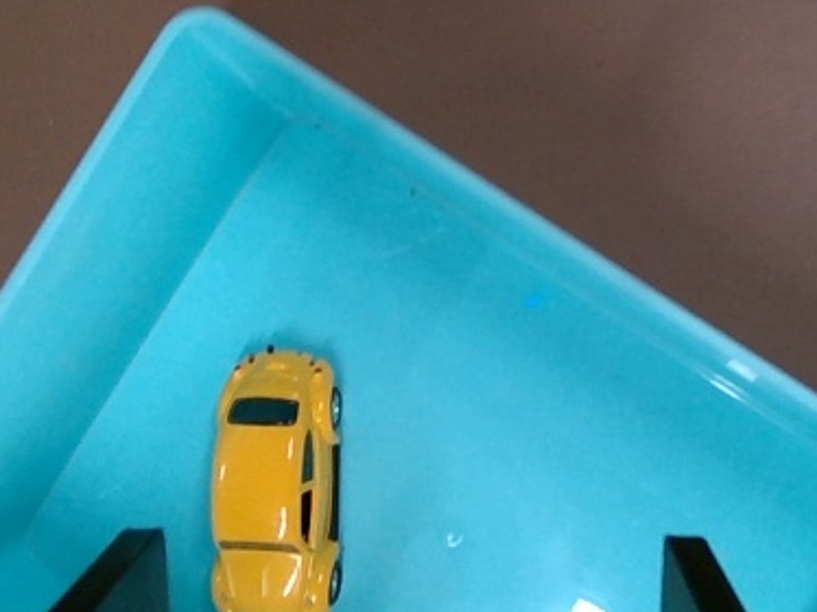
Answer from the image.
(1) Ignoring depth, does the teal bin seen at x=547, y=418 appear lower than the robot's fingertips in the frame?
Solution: No.
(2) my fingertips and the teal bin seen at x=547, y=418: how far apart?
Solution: That's about 18.0 centimeters.
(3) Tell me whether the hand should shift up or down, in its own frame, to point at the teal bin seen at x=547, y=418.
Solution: Shift down.
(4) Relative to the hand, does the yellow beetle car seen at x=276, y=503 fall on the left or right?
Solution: Easy: left.
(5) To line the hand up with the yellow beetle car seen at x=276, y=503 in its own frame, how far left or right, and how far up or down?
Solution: Shift 6.2 centimeters left and 5.2 centimeters down.
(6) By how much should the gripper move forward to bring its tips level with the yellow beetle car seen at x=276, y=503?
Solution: Something like 14.3 centimeters.
